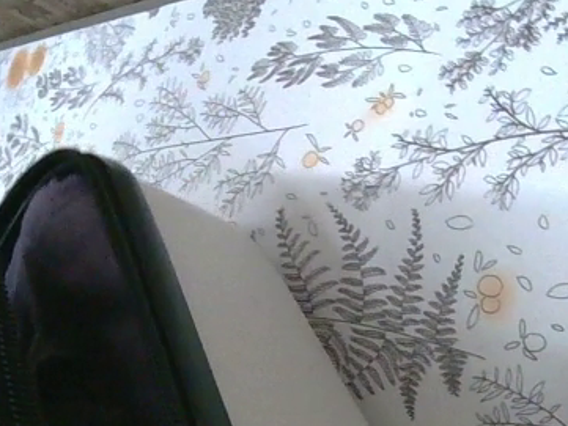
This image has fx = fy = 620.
What's the distance to point column 485, row 106 from the camera position?
A. 0.112 metres
B. 0.230 metres
B
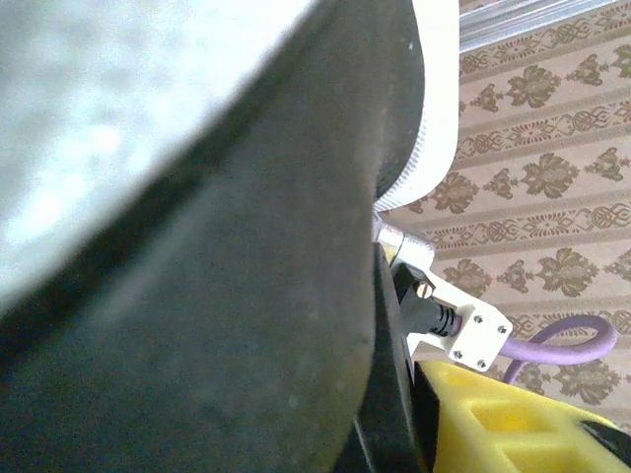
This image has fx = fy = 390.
What's the distance to point column 167, row 379 from the camera position?
A. 0.045 metres
B. 0.071 metres
A
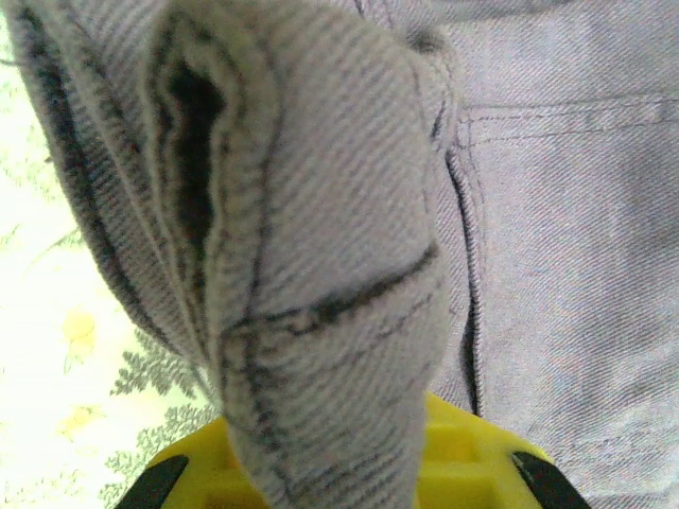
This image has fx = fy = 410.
What's the distance to point column 76, row 476 from the camera position?
A. 0.196 metres
B. 0.042 metres
C. 0.091 metres
D. 0.019 metres
A
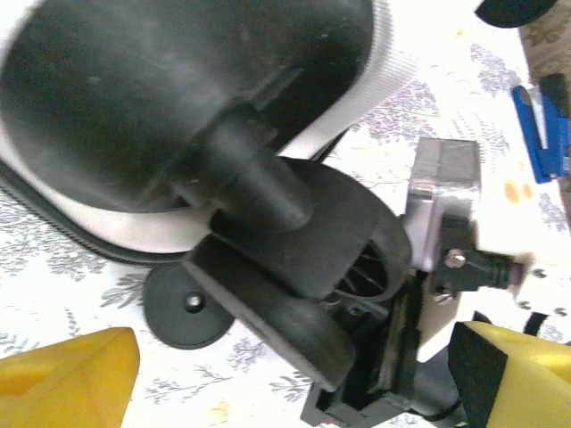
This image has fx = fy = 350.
What's the distance to point column 349, row 218 from the camera position?
A. 0.026 metres
B. 0.039 metres
C. 0.059 metres
D. 0.090 metres
D
